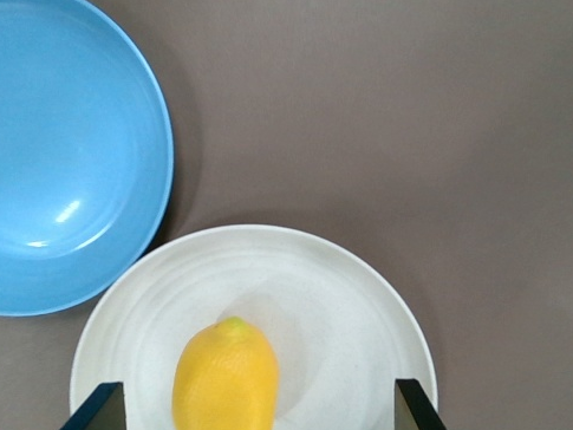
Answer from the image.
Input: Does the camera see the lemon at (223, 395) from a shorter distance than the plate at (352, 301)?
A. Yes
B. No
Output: A
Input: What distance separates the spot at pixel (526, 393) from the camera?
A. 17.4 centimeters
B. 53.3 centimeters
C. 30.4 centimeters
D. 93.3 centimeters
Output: C
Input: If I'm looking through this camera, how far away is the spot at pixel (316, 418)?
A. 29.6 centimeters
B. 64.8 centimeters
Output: A
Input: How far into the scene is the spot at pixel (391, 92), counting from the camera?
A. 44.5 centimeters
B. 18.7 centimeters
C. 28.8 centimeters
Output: C
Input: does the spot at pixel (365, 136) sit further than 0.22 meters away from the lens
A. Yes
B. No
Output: A
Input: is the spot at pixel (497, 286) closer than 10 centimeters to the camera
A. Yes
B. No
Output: B
